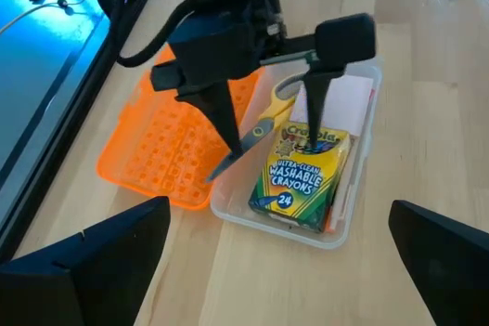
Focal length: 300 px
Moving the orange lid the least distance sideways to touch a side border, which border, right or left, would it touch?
Left.
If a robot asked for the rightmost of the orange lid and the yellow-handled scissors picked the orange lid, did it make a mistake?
Yes.
